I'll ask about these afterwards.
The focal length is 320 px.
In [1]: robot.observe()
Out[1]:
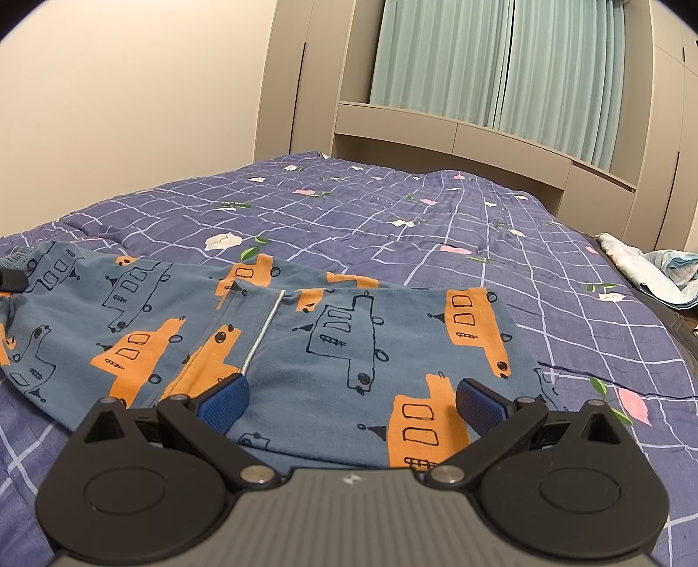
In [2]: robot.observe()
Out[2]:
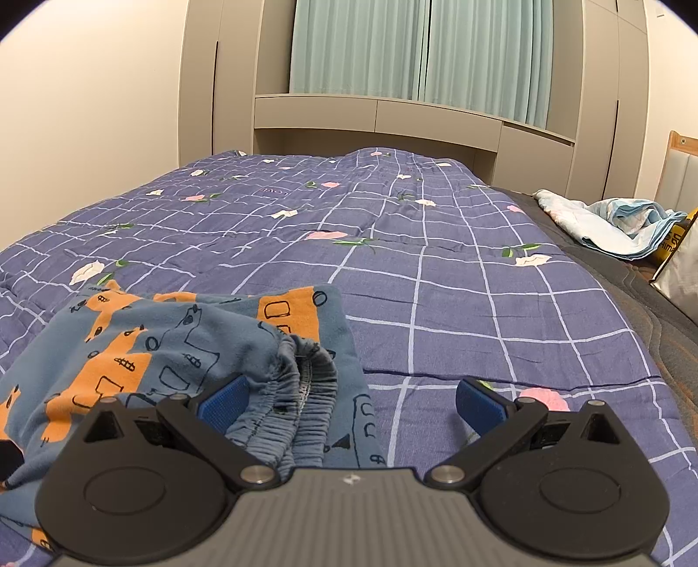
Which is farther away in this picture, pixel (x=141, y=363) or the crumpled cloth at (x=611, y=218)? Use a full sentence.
Of pixel (x=141, y=363) and the crumpled cloth at (x=611, y=218), the more remote from the camera is the crumpled cloth at (x=611, y=218).
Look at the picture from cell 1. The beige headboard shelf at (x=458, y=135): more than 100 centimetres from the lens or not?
yes
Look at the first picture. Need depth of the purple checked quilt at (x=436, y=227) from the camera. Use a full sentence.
The distance from the camera to the purple checked quilt at (x=436, y=227) is 48.8 centimetres.
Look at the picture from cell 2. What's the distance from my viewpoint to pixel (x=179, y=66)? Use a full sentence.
The camera is separated from pixel (x=179, y=66) by 139.1 centimetres.
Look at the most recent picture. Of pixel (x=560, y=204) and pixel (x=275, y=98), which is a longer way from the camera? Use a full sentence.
Between pixel (x=560, y=204) and pixel (x=275, y=98), the greater distance from the camera belongs to pixel (x=275, y=98).
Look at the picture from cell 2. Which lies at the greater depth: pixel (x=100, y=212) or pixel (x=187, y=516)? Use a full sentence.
Of pixel (x=100, y=212) and pixel (x=187, y=516), the one farther from the camera is pixel (x=100, y=212).
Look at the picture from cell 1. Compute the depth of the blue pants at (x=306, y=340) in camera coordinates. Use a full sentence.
The depth of the blue pants at (x=306, y=340) is 17.9 centimetres.
